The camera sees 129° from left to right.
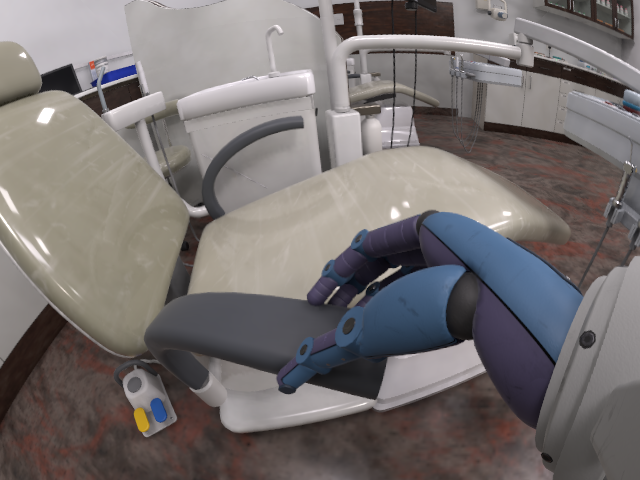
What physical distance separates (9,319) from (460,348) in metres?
1.69

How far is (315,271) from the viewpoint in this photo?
0.46 m

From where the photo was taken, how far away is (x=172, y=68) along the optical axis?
1155mm

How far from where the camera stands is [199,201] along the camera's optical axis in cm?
159.2

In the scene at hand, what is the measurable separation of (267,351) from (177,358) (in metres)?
0.27

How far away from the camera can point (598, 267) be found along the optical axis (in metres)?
0.85

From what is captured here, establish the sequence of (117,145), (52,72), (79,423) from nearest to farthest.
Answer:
(117,145) → (79,423) → (52,72)

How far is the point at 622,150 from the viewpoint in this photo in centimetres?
29.7

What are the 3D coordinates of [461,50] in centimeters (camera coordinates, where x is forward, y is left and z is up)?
(72.7, -47.8, 64.1)

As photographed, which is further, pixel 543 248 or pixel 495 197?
pixel 543 248

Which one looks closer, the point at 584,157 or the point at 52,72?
the point at 52,72

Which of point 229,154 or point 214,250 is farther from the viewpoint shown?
point 229,154

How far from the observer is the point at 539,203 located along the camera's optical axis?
1.986 feet

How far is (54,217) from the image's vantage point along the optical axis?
304 millimetres

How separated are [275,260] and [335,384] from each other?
1.214ft

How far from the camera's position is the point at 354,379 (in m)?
0.15

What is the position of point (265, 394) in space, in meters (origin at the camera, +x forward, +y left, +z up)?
(0.668, 0.145, -0.410)

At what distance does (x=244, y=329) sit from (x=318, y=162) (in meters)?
0.77

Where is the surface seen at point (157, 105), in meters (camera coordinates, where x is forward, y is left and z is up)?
(0.777, 0.550, 0.455)

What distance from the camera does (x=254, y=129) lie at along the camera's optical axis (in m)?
0.68

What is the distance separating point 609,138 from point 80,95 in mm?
1883

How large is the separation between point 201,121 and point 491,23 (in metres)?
3.33

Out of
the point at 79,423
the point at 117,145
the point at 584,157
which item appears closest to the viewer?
the point at 117,145
